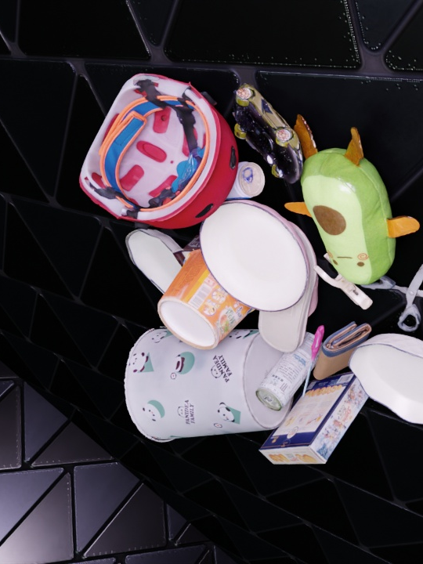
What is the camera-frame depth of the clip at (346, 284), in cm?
109.2
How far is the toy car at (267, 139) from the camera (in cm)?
93.2
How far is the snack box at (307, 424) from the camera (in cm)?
130.6
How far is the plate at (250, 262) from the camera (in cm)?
109.9
